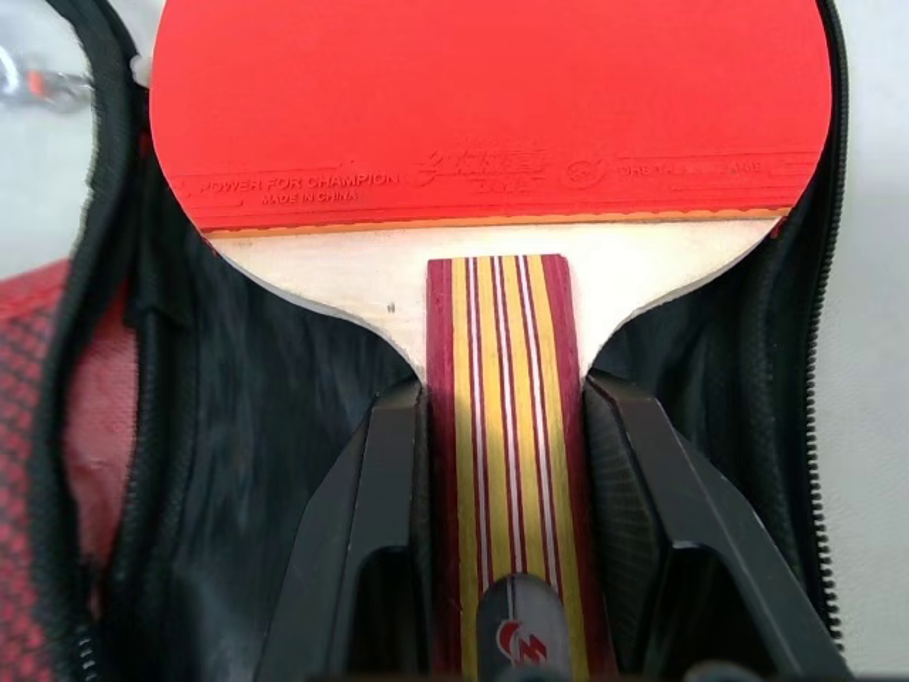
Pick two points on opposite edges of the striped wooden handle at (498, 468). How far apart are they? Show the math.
Real size ≈ 2.2 cm
Endpoints: (438, 471), (584, 465)
Apparent size = √((584 − 438)² + (471 − 465)²) = 146 px
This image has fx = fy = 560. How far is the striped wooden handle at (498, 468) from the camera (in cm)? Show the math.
Distance = focal length × real size ÷ apparent size = 560 × 2.2 ÷ 146 = 8.4 cm
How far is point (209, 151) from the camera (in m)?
0.108
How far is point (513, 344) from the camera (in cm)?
9.1
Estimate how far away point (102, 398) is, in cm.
12.5
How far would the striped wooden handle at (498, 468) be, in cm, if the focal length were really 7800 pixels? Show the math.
Distance = focal length × real size ÷ apparent size = 7800 × 2.2 ÷ 146 = 117.5 cm
